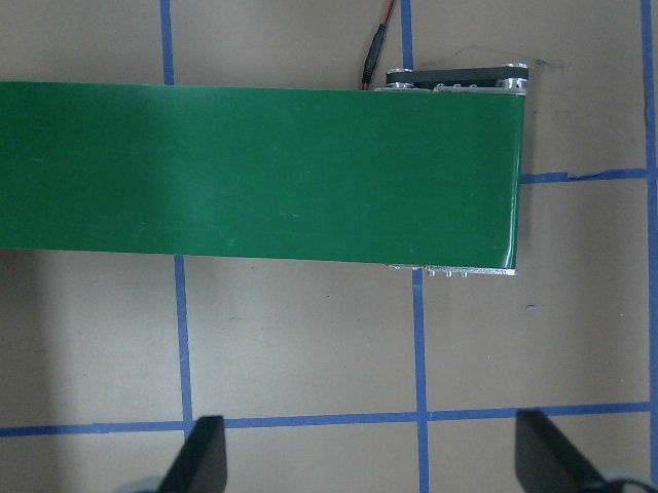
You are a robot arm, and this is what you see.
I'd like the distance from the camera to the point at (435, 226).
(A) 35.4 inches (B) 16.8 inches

B

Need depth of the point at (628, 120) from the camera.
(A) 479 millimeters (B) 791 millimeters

A

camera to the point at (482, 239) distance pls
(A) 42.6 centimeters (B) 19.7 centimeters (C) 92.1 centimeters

A

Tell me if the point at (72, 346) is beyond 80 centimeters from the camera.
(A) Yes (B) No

B

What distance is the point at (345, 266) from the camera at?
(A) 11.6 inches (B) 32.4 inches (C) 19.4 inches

C

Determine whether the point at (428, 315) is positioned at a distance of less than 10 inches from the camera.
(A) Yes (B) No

B

